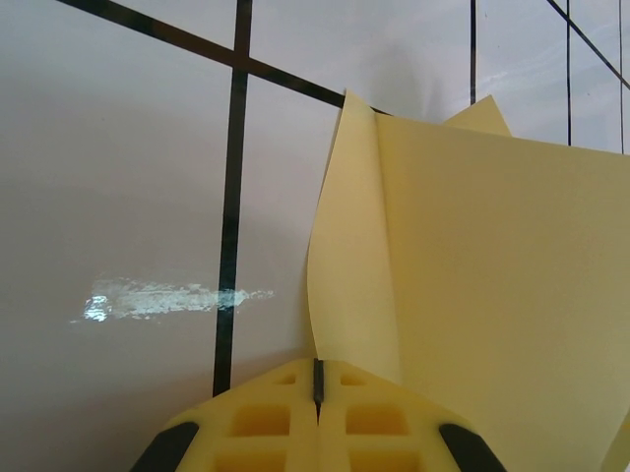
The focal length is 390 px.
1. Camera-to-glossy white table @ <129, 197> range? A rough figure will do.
3 inches
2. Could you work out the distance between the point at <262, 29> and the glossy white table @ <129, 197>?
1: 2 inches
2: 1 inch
1
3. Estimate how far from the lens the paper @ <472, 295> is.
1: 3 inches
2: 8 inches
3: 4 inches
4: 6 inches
3
